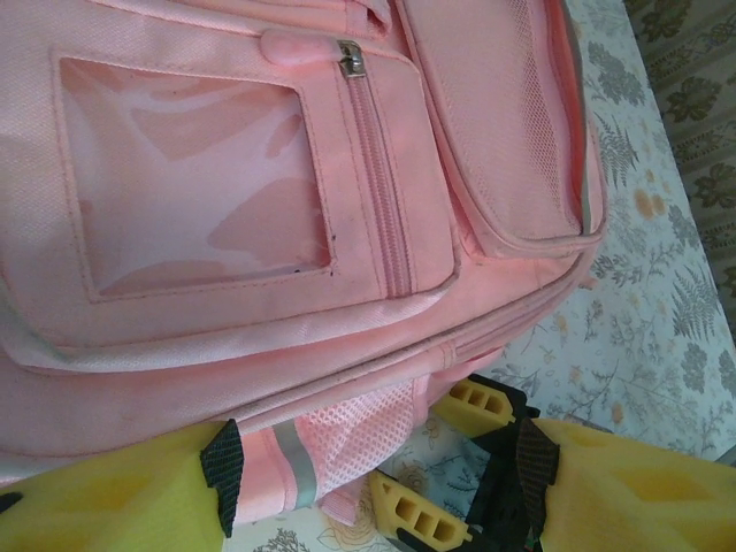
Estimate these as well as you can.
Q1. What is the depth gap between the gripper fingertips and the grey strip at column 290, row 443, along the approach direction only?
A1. around 6.3 centimetres

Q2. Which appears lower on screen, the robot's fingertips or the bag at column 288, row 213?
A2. the robot's fingertips

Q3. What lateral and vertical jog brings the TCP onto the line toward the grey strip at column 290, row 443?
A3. 3.5 centimetres to the left, 6.7 centimetres down

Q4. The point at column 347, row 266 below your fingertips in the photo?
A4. no

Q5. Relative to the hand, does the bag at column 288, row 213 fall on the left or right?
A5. left

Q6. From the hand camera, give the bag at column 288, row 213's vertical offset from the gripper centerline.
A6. 2.3 centimetres up

